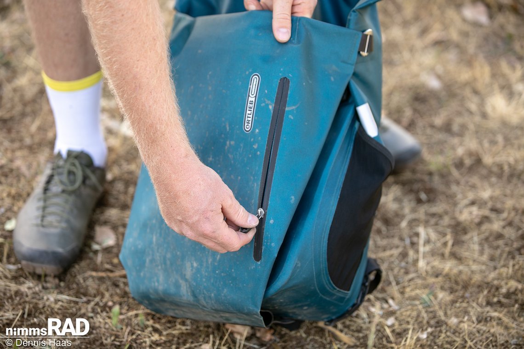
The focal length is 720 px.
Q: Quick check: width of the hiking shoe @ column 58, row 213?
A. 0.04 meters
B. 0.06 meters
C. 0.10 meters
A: C. 0.10 meters
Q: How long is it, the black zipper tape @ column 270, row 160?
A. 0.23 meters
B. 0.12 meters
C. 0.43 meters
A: A. 0.23 meters
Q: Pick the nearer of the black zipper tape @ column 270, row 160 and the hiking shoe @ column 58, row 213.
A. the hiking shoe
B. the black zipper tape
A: B. the black zipper tape
